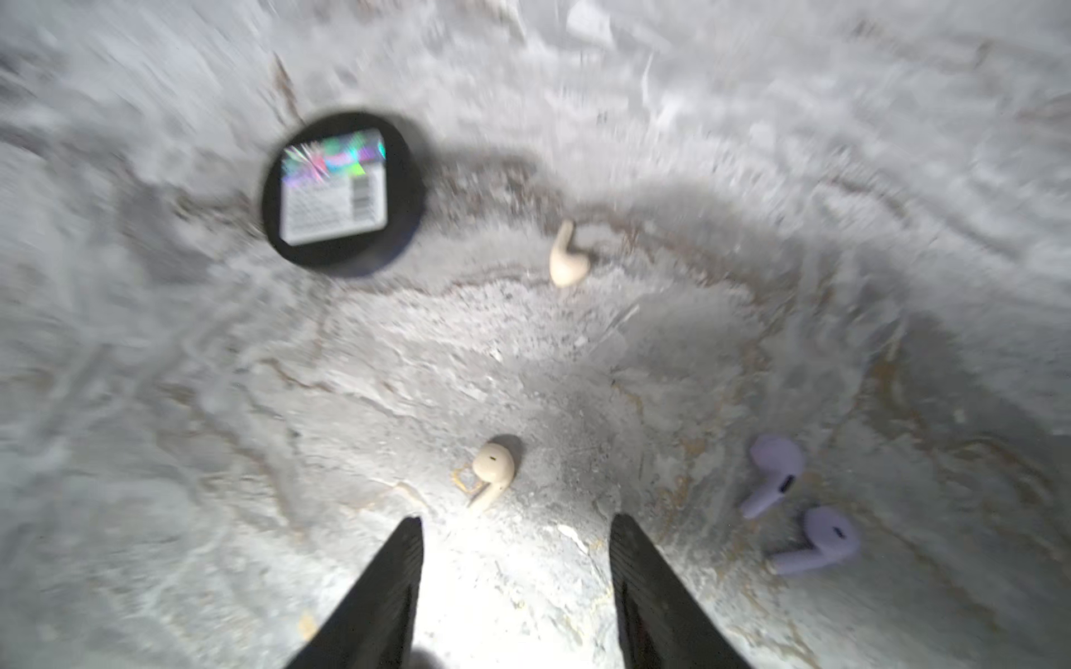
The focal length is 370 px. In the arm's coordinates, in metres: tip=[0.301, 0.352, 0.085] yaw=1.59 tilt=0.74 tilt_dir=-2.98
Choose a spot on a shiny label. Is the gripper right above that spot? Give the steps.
Shiny label: at (342, 194)
Going straight down, the gripper lands at: (543, 496)
Error right in the image ≈ -0.096 m
Error up in the image ≈ 0.131 m
Image right, in the arm's axes = (cos(yaw), sin(yaw)) = (cos(1.59), sin(1.59)) = (-0.019, 1.000)
Image up, in the arm's axes = (-sin(yaw), cos(yaw)) = (-1.000, -0.019)
Move = error right × image right + error up × image up = -0.096 × (-0.019, 1.000) + 0.131 × (-1.000, -0.019) = (-0.129, -0.098) m
New position = tip + move = (0.301, 0.352) + (-0.129, -0.098) = (0.172, 0.254) m
Distance to move = √((-0.129)² + (-0.098)²) = 0.162 m
Lined up (within 0.02 m)? 0.162 ≥ 0.02, so no
